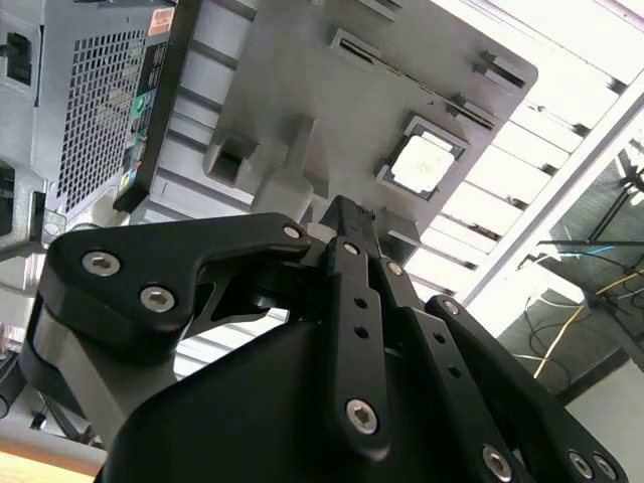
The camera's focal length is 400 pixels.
Point column 506, row 313 has a depth from the camera of 152.7 cm.
The distance from the camera to the cpu near column 428, row 162 is 33.7 cm.
Comparing point column 478, row 296 and point column 355, row 464, the smaller distance from the camera belongs to point column 355, row 464.
